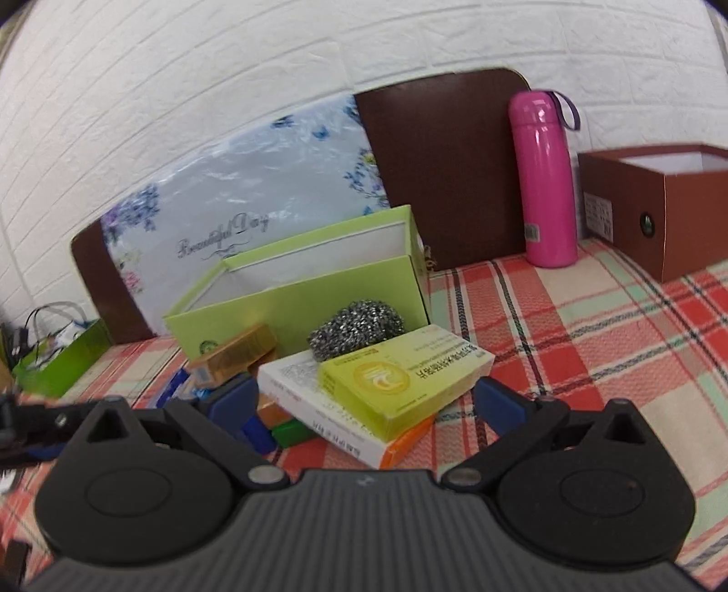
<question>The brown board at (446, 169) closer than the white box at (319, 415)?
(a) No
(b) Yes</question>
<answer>(a)</answer>
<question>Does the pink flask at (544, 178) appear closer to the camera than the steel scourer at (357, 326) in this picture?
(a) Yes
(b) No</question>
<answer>(b)</answer>
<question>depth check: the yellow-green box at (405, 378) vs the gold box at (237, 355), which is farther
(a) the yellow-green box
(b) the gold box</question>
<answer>(b)</answer>
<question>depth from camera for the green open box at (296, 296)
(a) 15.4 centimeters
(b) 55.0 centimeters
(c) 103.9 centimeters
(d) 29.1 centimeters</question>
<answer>(d)</answer>
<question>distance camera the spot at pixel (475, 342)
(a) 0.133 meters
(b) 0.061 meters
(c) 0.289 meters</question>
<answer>(c)</answer>
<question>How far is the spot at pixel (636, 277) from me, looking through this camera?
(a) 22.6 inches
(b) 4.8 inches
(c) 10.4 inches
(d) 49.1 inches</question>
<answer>(c)</answer>
